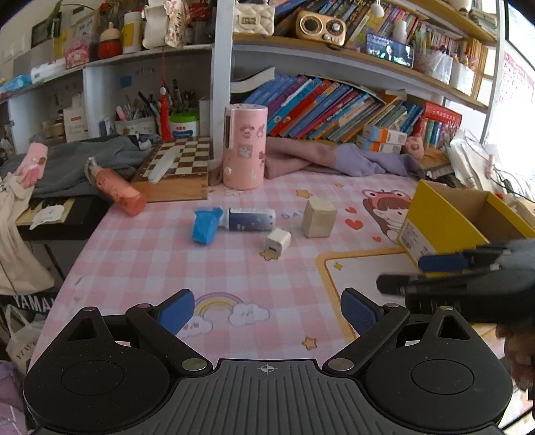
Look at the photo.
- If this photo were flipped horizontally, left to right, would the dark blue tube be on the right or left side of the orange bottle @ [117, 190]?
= left
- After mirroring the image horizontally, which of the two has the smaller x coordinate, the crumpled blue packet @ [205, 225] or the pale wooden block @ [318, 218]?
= the pale wooden block
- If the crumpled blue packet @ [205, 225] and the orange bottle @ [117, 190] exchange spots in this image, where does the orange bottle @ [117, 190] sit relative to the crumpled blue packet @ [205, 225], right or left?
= right
